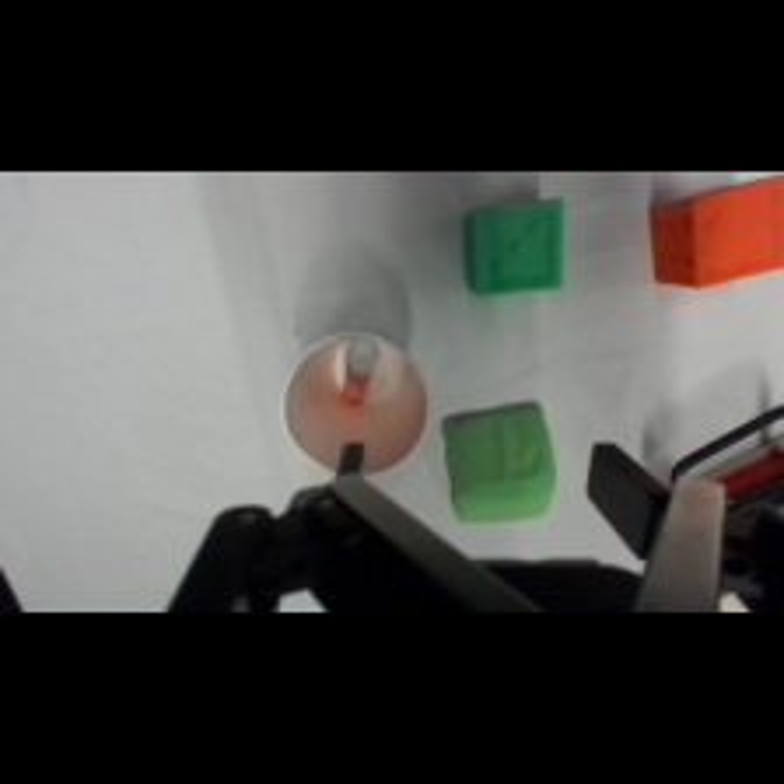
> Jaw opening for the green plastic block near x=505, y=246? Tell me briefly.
Around 2.3 inches, I'd say.
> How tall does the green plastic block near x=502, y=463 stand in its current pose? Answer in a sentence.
It stands 1.8 inches high.
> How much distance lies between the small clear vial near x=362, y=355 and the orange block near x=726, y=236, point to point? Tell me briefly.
About 9.2 inches.
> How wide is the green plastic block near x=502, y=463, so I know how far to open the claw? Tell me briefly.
Just about 3.1 inches.
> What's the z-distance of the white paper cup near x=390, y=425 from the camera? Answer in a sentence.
I'd estimate 11.9 inches.
